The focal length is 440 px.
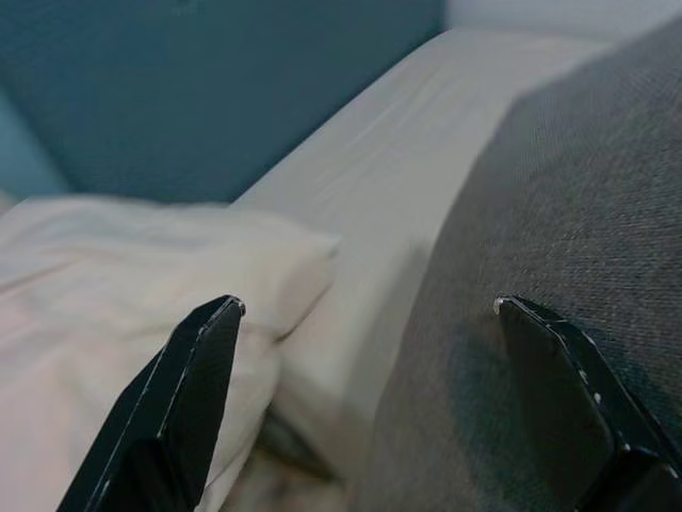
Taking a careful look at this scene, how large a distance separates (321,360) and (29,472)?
0.265 metres

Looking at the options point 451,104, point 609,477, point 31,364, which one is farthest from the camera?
point 451,104

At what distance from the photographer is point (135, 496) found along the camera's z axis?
0.216 feet

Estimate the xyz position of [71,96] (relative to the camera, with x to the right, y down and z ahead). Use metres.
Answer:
(-0.285, -0.165, 0.452)

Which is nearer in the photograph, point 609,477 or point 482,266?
point 609,477

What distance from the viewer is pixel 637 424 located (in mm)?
68

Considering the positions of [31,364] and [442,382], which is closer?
[442,382]

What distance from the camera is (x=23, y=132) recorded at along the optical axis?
19.15 inches

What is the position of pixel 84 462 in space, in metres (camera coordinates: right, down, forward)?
(-0.038, 0.031, 0.063)

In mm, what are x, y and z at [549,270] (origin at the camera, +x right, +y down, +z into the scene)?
(56, 4, 118)

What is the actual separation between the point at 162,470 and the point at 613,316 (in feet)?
0.312

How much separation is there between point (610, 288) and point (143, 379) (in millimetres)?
101

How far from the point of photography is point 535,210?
0.136 meters

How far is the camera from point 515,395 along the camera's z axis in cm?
10.4

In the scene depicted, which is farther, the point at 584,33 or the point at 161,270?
the point at 584,33

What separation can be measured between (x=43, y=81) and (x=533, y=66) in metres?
0.811

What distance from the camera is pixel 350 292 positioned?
51.6 centimetres

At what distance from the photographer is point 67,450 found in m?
0.271

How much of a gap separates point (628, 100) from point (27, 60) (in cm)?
49.9

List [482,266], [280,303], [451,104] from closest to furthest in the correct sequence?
[482,266] < [280,303] < [451,104]

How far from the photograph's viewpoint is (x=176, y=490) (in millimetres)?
73

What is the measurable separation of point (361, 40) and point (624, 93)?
0.749 m

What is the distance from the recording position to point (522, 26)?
0.909 meters
